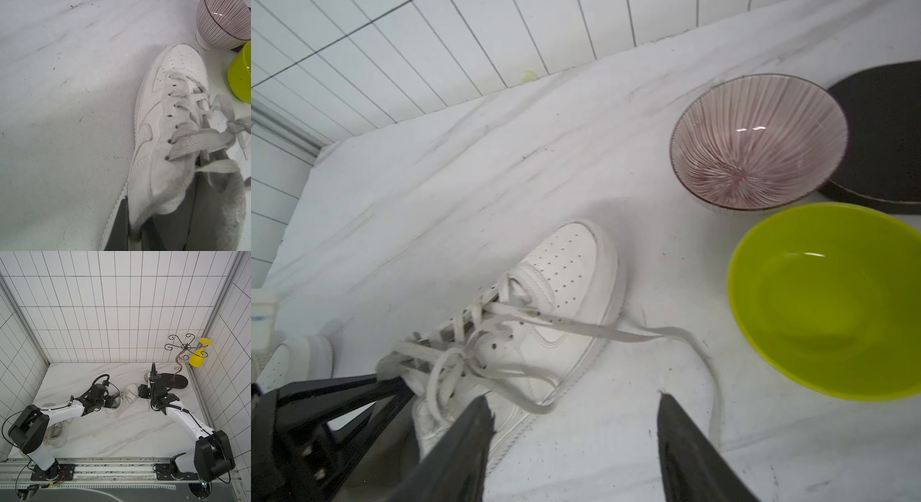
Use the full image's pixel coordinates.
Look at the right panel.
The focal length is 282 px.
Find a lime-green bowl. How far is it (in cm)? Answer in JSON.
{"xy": [847, 303], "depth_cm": 20.0}
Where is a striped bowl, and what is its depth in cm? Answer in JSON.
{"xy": [757, 138], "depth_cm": 25.1}
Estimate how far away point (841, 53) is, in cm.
27.4
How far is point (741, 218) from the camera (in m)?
0.256
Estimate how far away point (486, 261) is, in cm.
34.8
